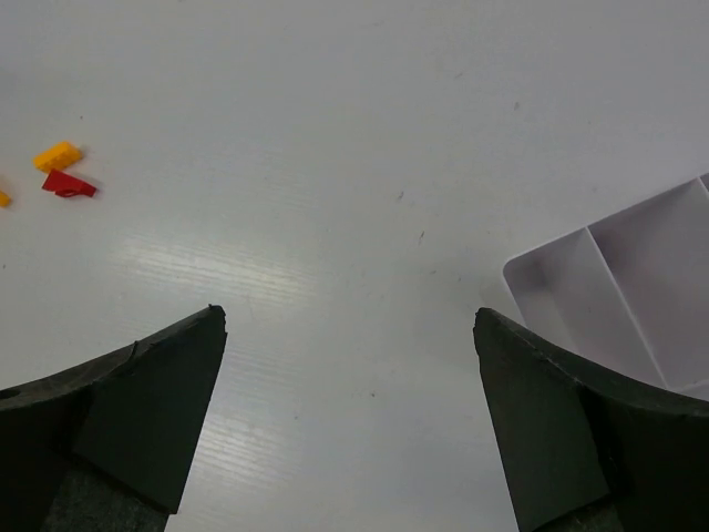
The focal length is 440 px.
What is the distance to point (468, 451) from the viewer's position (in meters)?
0.30

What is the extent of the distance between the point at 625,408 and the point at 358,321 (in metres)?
0.26

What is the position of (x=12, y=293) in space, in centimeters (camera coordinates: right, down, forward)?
(-28.5, 2.4, 35.0)

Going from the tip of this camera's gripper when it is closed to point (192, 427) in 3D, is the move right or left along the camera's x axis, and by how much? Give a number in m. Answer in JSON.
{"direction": "left", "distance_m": 0.043}

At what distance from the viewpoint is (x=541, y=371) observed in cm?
9.3

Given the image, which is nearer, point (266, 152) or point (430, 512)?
point (430, 512)

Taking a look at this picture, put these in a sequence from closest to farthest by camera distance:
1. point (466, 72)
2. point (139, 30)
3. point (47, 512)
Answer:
point (47, 512)
point (466, 72)
point (139, 30)

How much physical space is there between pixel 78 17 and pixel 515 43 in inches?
15.56

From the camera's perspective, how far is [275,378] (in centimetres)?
32.0

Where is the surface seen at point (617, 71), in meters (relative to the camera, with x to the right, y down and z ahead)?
(0.204, -0.154, 0.346)

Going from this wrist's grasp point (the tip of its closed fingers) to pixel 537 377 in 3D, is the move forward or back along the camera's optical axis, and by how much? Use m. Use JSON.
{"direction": "back", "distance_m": 0.054}

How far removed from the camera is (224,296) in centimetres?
33.5

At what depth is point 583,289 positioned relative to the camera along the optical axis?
10.33 inches

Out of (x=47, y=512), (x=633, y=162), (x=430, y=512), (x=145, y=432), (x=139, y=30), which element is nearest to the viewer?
(x=47, y=512)

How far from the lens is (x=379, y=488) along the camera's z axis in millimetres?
300

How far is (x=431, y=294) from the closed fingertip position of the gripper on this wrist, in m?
0.18

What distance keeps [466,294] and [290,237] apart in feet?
0.46

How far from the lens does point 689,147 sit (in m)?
0.33

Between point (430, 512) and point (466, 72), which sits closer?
point (430, 512)

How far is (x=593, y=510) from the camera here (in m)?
0.07

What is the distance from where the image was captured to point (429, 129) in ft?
1.15

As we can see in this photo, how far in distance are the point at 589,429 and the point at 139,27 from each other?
468 mm

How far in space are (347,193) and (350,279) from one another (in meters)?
0.07

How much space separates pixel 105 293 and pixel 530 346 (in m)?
0.34

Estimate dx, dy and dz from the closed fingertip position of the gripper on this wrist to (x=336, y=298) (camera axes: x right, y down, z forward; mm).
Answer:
(-15, 8, 179)

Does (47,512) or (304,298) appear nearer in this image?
(47,512)

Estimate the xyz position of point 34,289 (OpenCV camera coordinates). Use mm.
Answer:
(-266, 21, 349)
